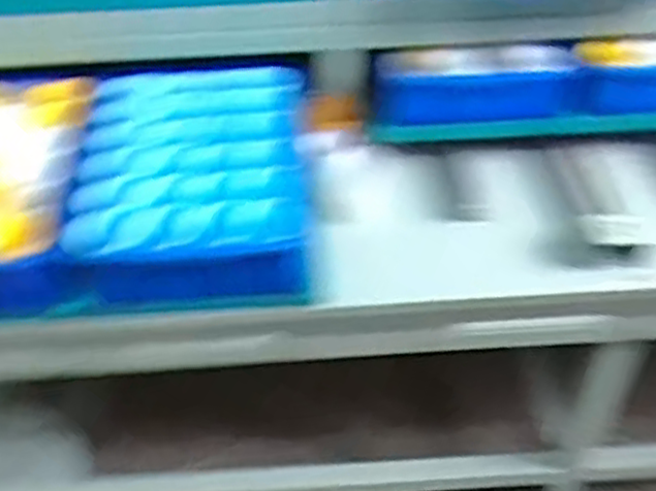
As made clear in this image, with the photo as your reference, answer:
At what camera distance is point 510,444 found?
156.4cm

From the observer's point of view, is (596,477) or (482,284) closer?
(482,284)

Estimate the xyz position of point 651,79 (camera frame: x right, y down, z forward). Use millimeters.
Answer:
(512, -263, 1235)

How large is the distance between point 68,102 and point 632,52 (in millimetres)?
925

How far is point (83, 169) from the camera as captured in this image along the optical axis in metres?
1.02

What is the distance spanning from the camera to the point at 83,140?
1072 millimetres

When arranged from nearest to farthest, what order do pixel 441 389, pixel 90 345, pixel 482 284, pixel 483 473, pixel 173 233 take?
pixel 173 233 → pixel 90 345 → pixel 482 284 → pixel 483 473 → pixel 441 389

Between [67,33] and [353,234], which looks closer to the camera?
[353,234]

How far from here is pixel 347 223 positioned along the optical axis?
1.15 meters

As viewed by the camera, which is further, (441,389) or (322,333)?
(441,389)

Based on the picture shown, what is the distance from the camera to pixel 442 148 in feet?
4.22

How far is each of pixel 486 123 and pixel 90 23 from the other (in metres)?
0.70

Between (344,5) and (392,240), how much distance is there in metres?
0.41

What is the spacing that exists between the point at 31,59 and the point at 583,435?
125.9 cm

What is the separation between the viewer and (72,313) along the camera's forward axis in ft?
3.10

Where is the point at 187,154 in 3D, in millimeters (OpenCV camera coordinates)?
(-186, -121, 1012)

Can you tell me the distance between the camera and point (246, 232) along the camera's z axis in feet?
3.03

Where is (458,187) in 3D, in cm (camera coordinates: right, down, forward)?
(19.7, -8.8, 117.1)

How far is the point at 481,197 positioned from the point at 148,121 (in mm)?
501

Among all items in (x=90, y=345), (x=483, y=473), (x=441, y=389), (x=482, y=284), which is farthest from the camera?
(x=441, y=389)

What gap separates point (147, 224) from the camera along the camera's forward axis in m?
0.96

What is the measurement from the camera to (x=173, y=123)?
41.70 inches

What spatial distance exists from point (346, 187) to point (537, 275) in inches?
11.87
